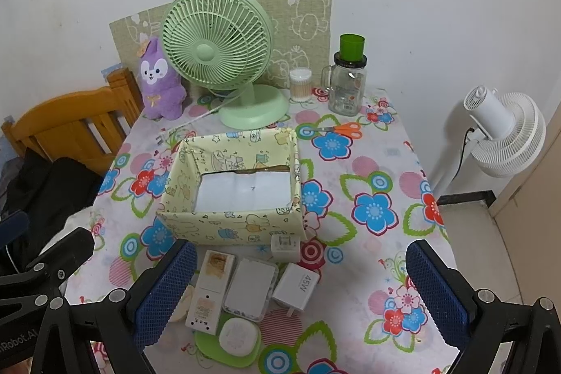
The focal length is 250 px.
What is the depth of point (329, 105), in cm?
60.4
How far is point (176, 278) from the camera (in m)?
0.087
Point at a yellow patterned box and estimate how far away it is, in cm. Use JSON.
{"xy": [252, 169], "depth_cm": 47.5}
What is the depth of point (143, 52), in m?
0.510
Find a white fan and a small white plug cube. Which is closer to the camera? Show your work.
White fan: pixel (508, 140), depth ≈ 54.7 cm
Small white plug cube: pixel (286, 247), depth ≈ 33.5 cm
Comparison: 33.5 < 54.7
Closer to the camera: small white plug cube
